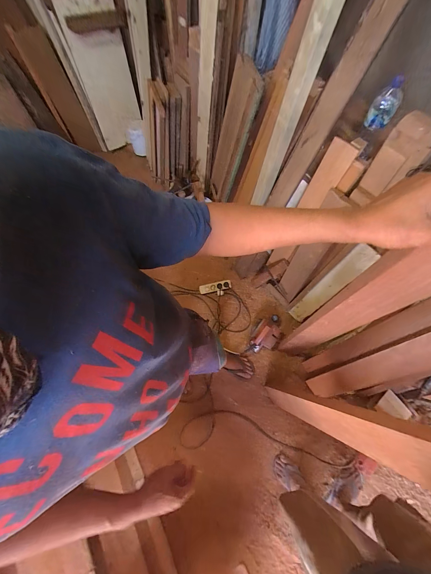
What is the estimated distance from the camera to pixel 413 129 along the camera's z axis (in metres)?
0.665

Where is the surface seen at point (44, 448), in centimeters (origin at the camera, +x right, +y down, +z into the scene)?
(-15.4, 14.6, 20.9)

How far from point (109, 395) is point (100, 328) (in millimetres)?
84

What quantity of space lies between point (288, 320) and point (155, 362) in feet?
4.118

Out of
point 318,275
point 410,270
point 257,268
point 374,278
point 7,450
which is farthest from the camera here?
point 257,268

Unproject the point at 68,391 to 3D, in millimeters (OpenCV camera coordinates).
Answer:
(-130, 92, 205)

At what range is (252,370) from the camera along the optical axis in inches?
52.51

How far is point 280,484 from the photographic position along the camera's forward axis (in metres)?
1.131

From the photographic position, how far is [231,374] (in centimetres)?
134.7

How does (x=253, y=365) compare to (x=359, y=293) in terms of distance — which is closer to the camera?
(x=359, y=293)

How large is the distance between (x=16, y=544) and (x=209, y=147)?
1.744 metres

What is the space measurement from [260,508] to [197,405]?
545mm

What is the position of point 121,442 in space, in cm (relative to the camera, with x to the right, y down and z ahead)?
(-13.2, 21.9, 32.5)

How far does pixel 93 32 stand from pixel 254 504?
2.880 meters

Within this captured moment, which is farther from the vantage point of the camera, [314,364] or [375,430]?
[314,364]

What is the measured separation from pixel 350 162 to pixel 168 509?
1118 millimetres

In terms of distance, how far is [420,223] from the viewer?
11.13 inches

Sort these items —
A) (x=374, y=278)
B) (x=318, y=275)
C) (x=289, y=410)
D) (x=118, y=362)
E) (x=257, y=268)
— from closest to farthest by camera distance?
1. (x=118, y=362)
2. (x=374, y=278)
3. (x=289, y=410)
4. (x=318, y=275)
5. (x=257, y=268)

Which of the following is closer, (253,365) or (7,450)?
(7,450)

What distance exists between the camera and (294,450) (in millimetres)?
1172

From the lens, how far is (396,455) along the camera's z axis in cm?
44.7

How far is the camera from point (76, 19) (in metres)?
1.447

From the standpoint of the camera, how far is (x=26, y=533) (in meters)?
0.348
